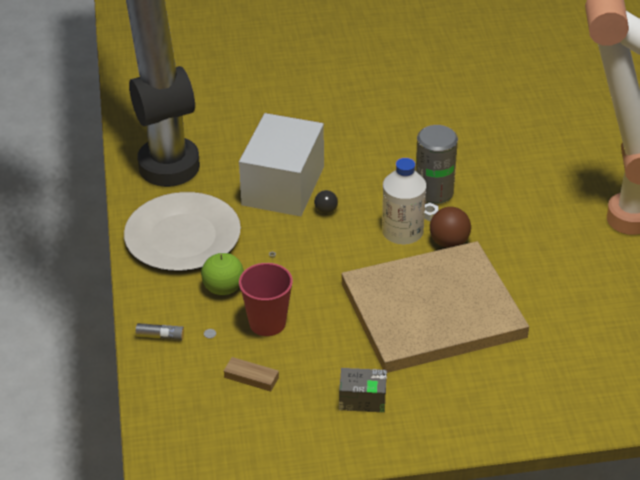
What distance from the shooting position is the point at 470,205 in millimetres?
2306

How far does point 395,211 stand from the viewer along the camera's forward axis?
7.200 feet

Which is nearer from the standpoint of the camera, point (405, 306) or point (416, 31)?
point (405, 306)

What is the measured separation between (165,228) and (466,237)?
488 mm

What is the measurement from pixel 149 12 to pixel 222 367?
1.875ft

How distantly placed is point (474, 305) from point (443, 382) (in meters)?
0.145

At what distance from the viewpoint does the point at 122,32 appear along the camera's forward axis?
8.828ft

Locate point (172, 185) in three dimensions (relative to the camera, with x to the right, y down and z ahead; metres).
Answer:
(-0.248, -0.092, 2.342)

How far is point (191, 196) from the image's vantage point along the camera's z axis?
2.307 metres

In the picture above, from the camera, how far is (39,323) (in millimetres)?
3149

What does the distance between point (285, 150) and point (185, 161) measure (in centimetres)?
18.7

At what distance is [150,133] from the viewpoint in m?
2.306

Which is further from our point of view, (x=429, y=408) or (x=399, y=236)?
(x=399, y=236)

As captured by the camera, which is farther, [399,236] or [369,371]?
[399,236]

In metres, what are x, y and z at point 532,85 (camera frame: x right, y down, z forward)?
(0.390, -0.284, 2.552)

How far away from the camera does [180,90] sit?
225.0cm

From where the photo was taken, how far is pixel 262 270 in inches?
81.97
